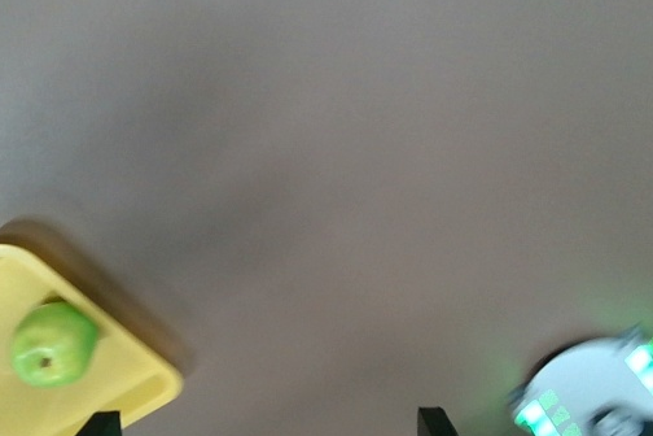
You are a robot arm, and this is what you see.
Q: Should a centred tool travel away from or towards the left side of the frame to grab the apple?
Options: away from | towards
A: towards
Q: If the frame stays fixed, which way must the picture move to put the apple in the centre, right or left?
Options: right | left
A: right
